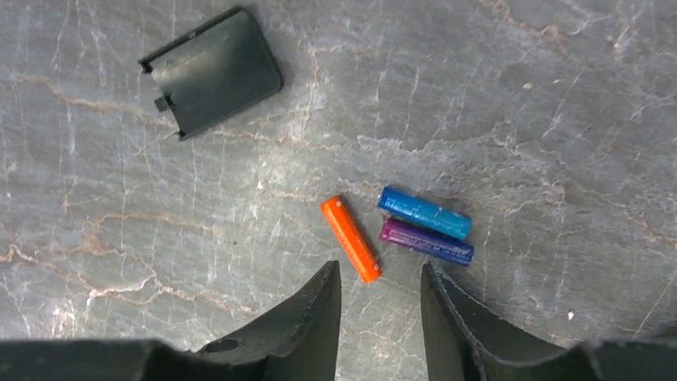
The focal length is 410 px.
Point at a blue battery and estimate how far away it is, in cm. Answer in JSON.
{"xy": [405, 205], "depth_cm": 18.0}
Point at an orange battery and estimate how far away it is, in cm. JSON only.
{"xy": [333, 208], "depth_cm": 18.4}
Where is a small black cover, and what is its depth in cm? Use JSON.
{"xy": [214, 72], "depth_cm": 18.2}
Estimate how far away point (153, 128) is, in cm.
19.2
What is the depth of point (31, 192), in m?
0.205
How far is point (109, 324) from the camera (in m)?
0.219
